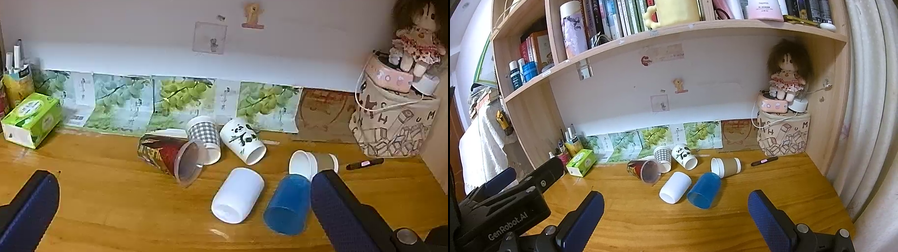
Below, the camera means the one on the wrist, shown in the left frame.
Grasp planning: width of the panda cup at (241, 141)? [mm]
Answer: 59 millimeters
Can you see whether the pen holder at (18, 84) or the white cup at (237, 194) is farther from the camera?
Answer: the pen holder
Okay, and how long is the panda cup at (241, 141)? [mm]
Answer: 102 millimeters
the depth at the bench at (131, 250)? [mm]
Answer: 404 millimeters
